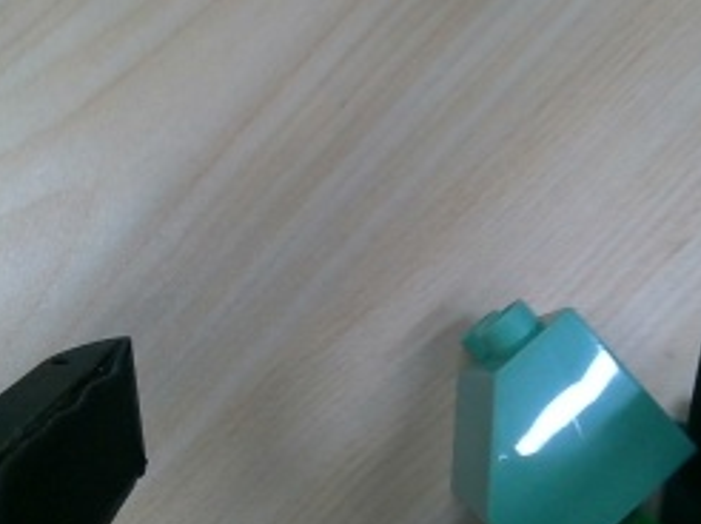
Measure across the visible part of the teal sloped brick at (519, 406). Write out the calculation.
True size ≈ 3.8 cm
Endpoints: (462, 344), (621, 519)
Size in pixels = √((621 - 462)² + (519 - 344)²) = 236 px
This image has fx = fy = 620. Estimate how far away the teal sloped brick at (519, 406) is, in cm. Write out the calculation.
Depth = focal length × true size / size in pixels = 620 × 3.8 / 236 = 10.0 cm
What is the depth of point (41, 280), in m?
0.12
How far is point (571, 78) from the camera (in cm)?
12.8
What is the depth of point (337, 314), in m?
0.12
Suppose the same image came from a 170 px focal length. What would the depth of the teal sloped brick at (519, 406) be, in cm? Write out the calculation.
Depth = focal length × true size / size in pixels = 170 × 3.8 / 236 = 2.7 cm
